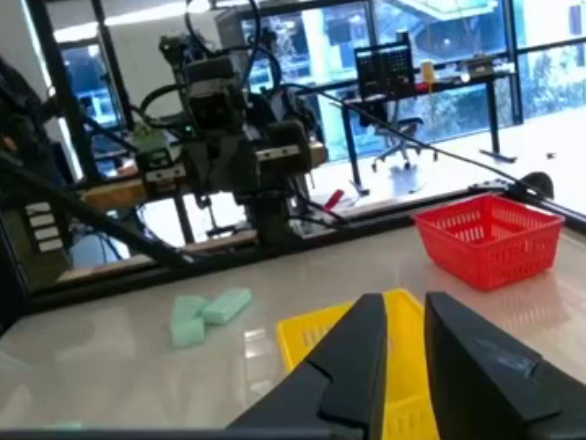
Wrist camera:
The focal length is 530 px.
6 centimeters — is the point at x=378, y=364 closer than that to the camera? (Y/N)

N

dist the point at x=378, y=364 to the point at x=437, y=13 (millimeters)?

approx. 4672 millimeters

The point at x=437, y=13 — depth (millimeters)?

approx. 4260 millimeters

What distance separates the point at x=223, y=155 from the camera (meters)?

approx. 0.564 meters

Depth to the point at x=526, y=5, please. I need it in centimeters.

approx. 423.3 centimeters

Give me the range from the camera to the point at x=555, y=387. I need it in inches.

approx. 2.5 inches

